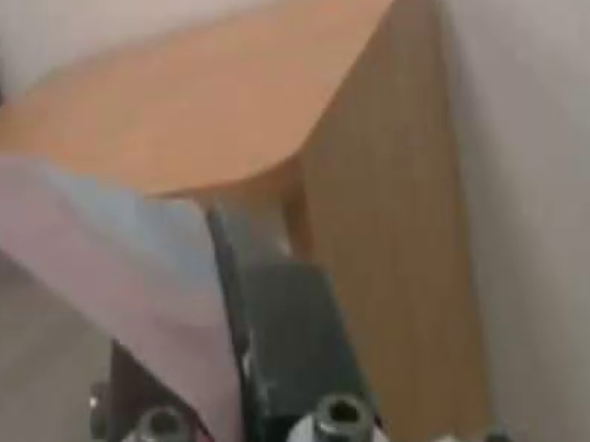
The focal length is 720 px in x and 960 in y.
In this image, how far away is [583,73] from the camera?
0.61 metres

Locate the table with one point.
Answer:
(203, 105)

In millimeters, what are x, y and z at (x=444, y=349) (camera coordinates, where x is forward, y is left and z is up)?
(581, -109, -74)

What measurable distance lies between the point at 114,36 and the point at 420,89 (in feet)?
1.05

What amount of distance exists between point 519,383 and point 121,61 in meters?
0.45

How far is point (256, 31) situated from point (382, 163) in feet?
0.54

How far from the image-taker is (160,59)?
615mm

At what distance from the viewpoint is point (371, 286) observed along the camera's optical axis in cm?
42.9

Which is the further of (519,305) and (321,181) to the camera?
(519,305)

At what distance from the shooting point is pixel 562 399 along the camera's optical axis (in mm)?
736

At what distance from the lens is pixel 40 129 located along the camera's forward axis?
554 mm

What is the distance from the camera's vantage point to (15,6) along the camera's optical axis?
0.74 metres

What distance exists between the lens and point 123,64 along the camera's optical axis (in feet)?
2.14

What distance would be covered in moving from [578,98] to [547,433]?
0.26 metres

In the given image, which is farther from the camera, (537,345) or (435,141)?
(537,345)

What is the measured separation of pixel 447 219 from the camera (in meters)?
0.62

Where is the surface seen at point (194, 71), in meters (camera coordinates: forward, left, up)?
(0.545, 0.078, 0.085)
